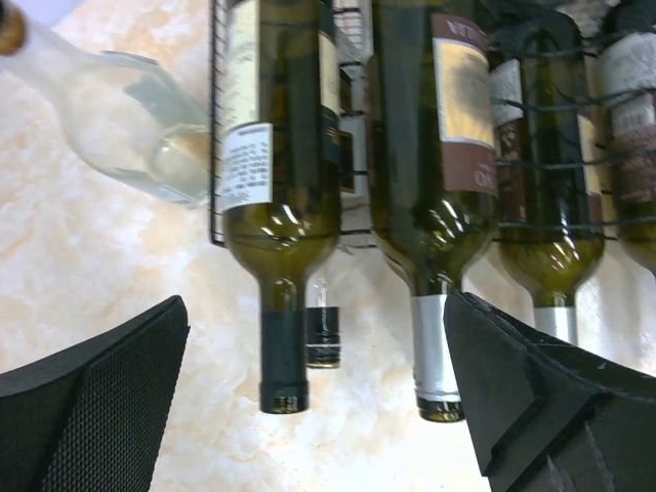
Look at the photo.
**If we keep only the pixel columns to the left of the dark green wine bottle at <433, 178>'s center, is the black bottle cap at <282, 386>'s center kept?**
yes

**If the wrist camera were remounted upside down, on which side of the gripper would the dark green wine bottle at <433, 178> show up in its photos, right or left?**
left

